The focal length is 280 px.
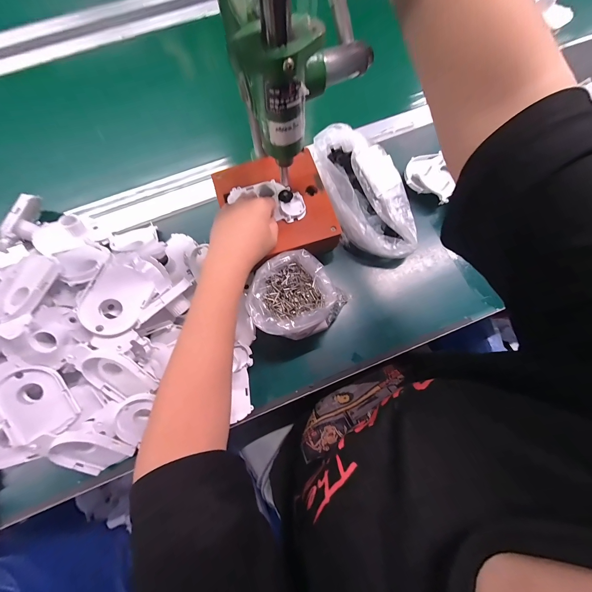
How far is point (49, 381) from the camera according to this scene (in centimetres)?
34.2

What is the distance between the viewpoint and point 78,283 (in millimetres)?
334

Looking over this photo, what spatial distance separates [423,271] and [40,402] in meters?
0.546

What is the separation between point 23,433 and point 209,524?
0.880ft

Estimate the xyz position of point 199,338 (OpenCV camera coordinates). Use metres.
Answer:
(-0.090, 0.040, 0.259)

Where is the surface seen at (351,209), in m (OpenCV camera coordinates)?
(0.083, -0.130, 0.417)

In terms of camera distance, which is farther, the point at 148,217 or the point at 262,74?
the point at 148,217

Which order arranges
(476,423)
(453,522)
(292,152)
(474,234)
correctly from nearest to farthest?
1. (453,522)
2. (476,423)
3. (474,234)
4. (292,152)

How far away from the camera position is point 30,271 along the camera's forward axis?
0.336 m

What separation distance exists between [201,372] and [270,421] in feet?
0.879

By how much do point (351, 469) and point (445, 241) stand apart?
231 millimetres

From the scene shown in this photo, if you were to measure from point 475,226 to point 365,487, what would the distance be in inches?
9.10

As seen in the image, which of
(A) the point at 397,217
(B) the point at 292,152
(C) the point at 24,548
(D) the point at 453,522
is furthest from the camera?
(C) the point at 24,548

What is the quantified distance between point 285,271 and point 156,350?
193 millimetres

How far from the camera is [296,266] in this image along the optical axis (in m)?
0.376

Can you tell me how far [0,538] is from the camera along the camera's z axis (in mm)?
473

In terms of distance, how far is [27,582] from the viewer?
0.473 meters

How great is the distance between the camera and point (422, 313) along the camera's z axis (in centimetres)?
40.8

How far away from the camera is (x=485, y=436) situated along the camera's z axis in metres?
0.196

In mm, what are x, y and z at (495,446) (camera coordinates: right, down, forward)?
(135, 102, 189)

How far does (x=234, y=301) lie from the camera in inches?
11.06

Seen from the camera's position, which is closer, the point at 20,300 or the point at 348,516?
the point at 348,516

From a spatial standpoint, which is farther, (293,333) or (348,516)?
(293,333)
